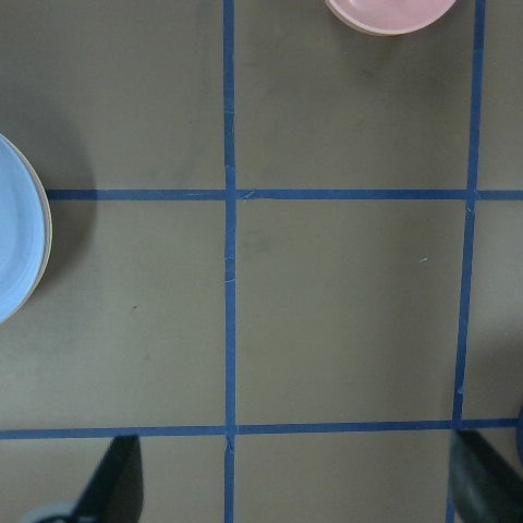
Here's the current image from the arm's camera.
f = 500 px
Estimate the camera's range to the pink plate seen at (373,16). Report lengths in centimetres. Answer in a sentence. The camera is 45.8 centimeters from the pink plate.
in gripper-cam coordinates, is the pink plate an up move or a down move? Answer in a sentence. It's up.
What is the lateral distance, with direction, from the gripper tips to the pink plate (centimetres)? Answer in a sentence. It's 9.4 centimeters right.
